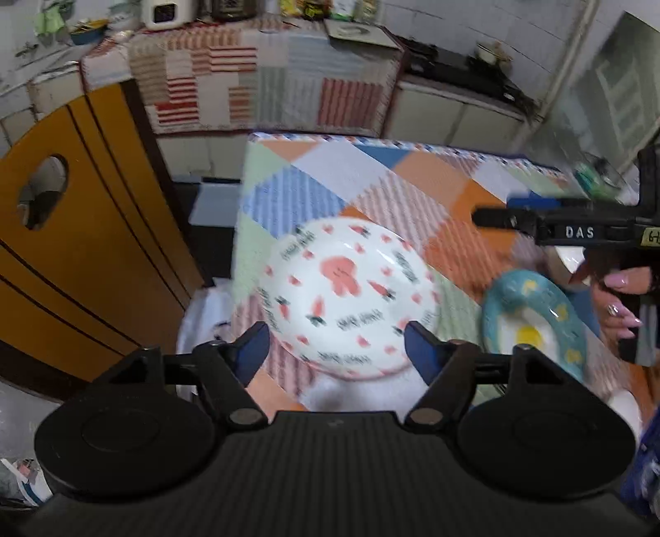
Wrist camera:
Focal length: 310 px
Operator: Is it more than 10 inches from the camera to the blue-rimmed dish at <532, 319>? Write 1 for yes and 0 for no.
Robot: 1
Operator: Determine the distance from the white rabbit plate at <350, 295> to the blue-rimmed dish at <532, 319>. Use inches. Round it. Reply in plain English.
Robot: roughly 10 inches
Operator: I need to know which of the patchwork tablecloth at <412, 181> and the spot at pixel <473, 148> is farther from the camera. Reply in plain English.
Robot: The more distant is the spot at pixel <473, 148>.
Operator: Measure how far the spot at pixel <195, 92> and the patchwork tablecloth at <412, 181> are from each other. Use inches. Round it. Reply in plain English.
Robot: Straight line: 40 inches.
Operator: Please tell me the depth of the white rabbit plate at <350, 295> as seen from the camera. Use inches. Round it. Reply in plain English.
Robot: Roughly 14 inches from the viewpoint.
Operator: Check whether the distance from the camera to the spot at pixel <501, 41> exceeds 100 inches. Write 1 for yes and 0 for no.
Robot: 0
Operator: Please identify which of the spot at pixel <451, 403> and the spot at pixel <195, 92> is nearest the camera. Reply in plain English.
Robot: The spot at pixel <451, 403> is closer to the camera.
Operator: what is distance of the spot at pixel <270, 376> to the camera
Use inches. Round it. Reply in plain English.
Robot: Its depth is about 12 inches.
